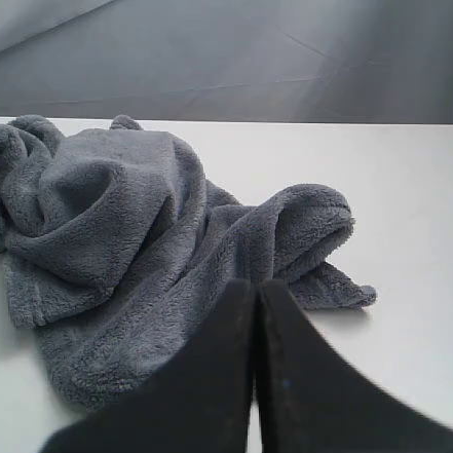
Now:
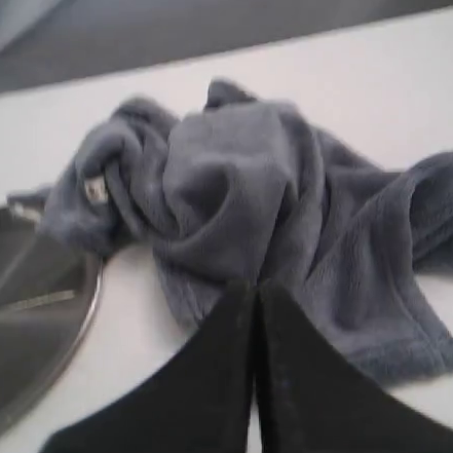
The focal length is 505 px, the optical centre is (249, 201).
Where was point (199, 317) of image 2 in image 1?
[40, 316]
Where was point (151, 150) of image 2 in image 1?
[36, 157]
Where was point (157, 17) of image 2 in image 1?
[74, 104]
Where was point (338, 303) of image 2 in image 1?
[194, 315]
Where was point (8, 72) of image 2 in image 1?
out of view
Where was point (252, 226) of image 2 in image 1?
[122, 226]
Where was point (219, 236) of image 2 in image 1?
[85, 230]
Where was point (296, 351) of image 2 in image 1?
on the gripper
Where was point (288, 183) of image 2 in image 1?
[169, 196]
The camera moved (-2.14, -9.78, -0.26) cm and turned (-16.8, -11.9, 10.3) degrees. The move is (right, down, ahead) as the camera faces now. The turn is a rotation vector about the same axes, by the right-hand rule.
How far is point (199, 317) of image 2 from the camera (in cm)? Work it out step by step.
Same point in image 1: (40, 316)
Lens distortion: small
Corrected for the turn = (40, 316) rotated by (16.8, 11.9, -10.3) degrees = (168, 187)
Shift in y = 187 - 317 = -130 px
Pixels from centre = 187 - 201 = -14 px
Depth = (focal length * move down - pixels from centre * move ahead) / shift = (505 * (-9.78) - (-14) * (-0.26)) / (-130) = (-4938.9 - 3.64) / (-130) = -4942.54 / (-130) = 38.0 cm
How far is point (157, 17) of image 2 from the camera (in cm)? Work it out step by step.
Same point in image 1: (74, 104)
Lens distortion: small
Corrected for the turn = (74, 104) rotated by (16.8, 11.9, -10.3) degrees = (146, -27)
Shift in y = -27 - 17 = -44 px
Pixels from centre = -27 - 201 = -228 px
Depth = (focal length * move down - pixels from centre * move ahead) / shift = (505 * (-9.78) - (-228) * (-0.26)) / (-44) = (-4938.9 - 59.28) / (-44) = -4998.18 / (-44) = 113.6 cm
